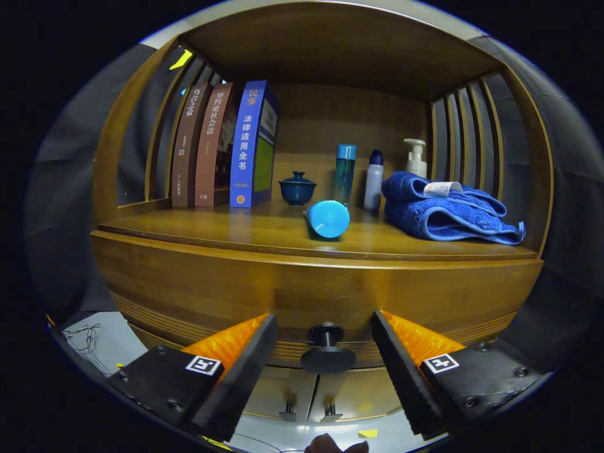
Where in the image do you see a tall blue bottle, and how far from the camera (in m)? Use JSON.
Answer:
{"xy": [345, 172], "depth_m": 0.379}

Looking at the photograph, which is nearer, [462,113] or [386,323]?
[386,323]

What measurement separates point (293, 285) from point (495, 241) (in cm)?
24.8

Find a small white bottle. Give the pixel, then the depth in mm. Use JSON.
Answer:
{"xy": [374, 180], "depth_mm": 378}

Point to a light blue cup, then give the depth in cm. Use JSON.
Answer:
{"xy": [328, 218], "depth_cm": 16.3}

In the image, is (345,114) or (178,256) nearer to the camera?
(178,256)

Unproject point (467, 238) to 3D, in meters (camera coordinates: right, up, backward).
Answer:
(0.193, -0.014, -0.186)

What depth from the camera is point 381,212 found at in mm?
378

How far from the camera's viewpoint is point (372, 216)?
315mm

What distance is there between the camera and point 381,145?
17.28 inches

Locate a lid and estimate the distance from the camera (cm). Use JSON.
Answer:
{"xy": [298, 178], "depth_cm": 38.8}

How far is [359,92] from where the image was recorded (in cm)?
41.0

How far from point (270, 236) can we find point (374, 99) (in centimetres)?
50.2

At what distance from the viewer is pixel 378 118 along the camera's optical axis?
0.42 meters

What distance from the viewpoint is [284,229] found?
0.19 meters

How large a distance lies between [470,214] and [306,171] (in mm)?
377

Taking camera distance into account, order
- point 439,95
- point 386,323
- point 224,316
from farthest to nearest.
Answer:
point 439,95
point 224,316
point 386,323

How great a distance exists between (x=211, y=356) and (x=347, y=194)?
14.74 inches

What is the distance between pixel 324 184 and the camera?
0.48 metres

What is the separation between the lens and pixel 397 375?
0.219 ft

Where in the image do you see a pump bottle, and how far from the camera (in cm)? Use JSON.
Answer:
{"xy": [417, 157], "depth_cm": 35.9}

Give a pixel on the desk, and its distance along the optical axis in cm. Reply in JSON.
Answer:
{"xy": [218, 229], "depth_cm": 17.7}

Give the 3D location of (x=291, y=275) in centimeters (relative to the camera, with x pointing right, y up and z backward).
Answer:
(-0.7, -3.6, -12.9)
